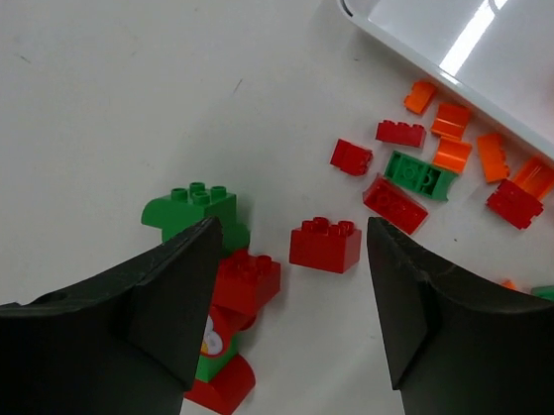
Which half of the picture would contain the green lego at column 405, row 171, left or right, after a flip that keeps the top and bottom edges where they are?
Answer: left
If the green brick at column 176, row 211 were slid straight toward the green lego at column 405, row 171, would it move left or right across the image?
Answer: right
